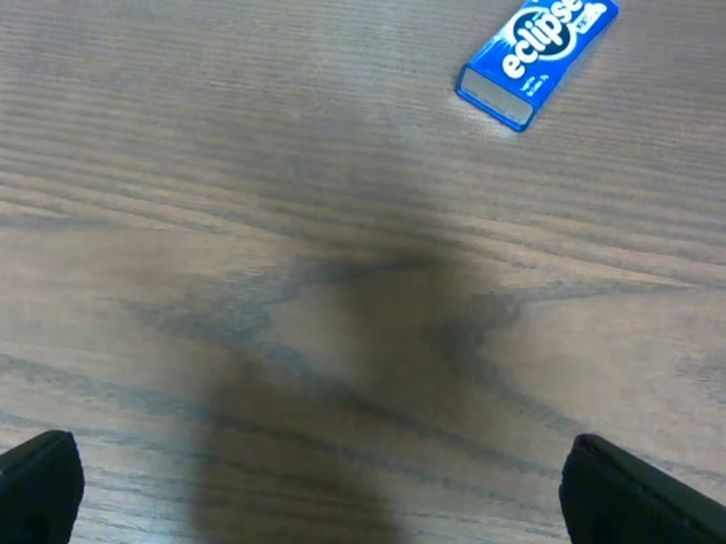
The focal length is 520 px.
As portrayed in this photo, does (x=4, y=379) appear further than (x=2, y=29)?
No

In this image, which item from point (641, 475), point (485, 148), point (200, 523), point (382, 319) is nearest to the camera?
point (641, 475)

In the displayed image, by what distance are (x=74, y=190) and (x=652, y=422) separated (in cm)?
25.3

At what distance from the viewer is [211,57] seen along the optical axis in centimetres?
25.3

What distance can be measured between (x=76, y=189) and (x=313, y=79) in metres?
0.121

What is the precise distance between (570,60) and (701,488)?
0.179 metres

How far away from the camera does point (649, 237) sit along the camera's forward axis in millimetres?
233

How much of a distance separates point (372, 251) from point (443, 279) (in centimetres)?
3.1

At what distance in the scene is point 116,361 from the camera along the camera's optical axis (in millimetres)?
195

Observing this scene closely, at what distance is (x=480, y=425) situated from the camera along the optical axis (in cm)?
19.8

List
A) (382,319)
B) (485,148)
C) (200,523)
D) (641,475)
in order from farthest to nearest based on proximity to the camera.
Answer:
1. (485,148)
2. (382,319)
3. (200,523)
4. (641,475)

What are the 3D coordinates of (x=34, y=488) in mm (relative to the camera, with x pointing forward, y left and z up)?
(79, 53, -35)

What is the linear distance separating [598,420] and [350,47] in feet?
0.661

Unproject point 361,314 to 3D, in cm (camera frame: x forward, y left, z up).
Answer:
(21.0, 0.1, -1.7)

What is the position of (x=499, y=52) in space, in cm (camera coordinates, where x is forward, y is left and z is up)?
(23.8, -6.0, 9.8)

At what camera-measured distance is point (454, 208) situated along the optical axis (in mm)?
231

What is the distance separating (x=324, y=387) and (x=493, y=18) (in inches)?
8.15

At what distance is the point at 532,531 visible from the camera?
0.186m

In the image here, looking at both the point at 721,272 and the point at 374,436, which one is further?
the point at 721,272

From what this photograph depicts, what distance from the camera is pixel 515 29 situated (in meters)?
0.243

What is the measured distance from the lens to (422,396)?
20.0cm

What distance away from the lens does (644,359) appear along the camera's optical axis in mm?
212

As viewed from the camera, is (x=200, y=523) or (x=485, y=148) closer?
(x=200, y=523)
